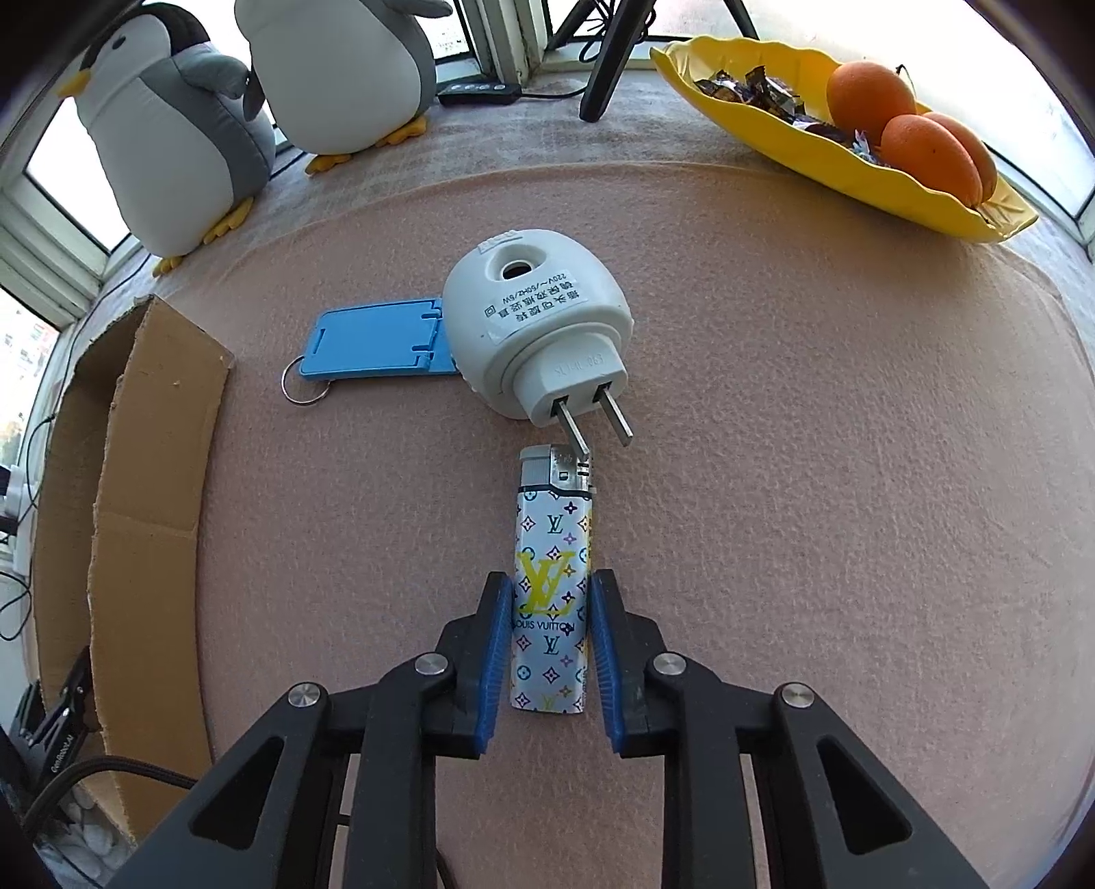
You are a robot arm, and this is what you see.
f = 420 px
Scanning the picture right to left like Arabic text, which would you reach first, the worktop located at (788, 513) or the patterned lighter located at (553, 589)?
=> the worktop
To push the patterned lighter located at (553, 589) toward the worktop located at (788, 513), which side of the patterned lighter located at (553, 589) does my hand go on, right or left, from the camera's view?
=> left
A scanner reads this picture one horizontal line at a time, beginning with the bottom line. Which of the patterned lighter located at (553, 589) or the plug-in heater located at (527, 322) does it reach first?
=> the patterned lighter
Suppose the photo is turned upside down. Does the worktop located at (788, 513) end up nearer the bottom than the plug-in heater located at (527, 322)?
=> no
